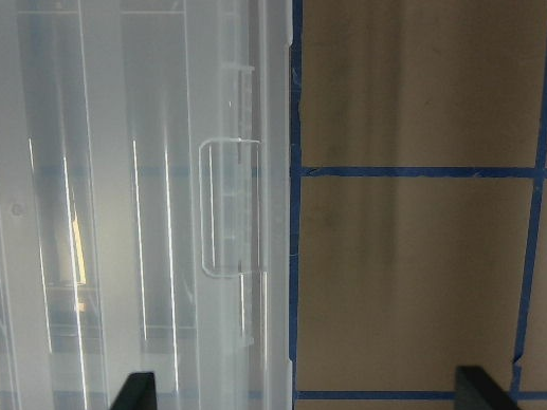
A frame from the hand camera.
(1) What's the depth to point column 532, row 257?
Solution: approx. 49.1 cm
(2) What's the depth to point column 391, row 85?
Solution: approx. 45.8 cm
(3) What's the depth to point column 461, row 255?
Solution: approx. 49.0 cm
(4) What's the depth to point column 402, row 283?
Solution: approx. 49.6 cm
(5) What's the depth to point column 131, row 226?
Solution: approx. 46.4 cm
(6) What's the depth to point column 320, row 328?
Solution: approx. 50.5 cm
